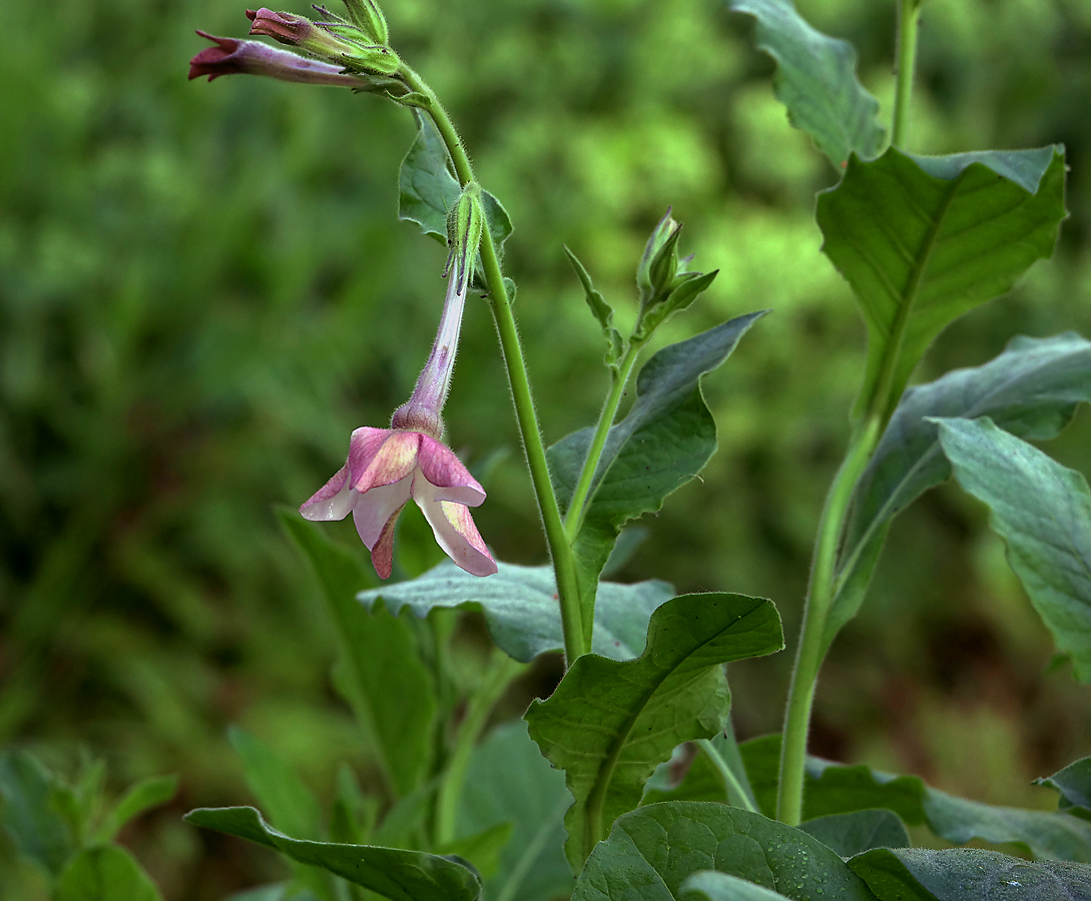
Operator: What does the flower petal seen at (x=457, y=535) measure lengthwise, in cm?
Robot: 2.5
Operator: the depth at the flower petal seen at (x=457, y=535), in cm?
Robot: 38.1
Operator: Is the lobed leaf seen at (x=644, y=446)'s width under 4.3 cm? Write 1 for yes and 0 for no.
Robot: 1
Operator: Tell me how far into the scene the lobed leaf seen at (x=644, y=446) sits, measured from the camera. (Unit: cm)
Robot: 42.5
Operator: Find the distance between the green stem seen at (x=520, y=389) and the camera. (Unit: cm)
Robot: 38.8
